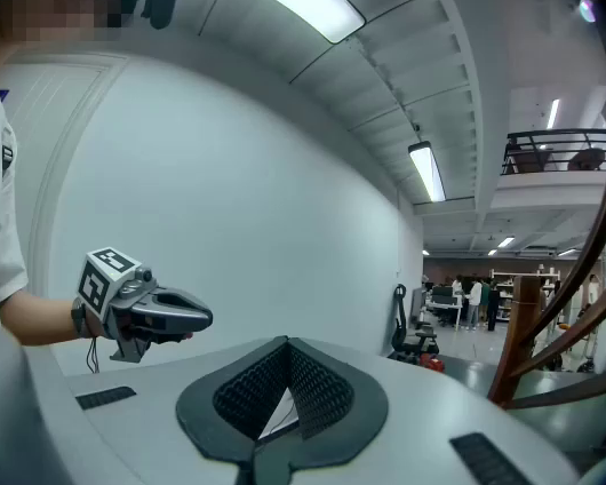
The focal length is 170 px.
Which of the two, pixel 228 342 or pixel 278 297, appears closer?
pixel 228 342

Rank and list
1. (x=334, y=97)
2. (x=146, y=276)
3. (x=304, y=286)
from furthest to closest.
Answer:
(x=334, y=97), (x=304, y=286), (x=146, y=276)

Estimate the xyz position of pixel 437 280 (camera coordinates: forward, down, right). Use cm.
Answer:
(505.2, 123.9, 460.6)

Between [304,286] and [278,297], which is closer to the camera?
[278,297]

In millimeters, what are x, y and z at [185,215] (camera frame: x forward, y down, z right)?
(622, -118, -484)

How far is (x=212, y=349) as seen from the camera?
64.3cm

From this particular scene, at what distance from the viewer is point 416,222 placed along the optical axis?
3226 mm

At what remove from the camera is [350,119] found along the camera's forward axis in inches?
55.21

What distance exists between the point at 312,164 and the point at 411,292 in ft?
9.58

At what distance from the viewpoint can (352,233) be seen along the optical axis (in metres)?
1.45

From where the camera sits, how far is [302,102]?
1.13 m

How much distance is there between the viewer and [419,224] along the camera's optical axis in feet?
11.16

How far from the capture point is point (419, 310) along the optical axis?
8.905 feet

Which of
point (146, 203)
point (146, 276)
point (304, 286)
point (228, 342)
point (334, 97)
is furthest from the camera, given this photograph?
point (334, 97)

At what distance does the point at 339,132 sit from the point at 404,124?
627 mm

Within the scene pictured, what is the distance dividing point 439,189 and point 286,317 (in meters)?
2.10

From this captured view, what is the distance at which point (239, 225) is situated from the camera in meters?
0.79

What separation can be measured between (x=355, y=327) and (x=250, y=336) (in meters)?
1.04

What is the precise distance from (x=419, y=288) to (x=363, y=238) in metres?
2.28

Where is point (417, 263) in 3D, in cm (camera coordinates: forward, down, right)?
(320.1, 40.6, 235.9)

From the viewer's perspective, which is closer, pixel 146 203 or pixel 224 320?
pixel 146 203

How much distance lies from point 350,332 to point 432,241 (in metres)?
5.19

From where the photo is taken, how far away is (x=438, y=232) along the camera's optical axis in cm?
422.6
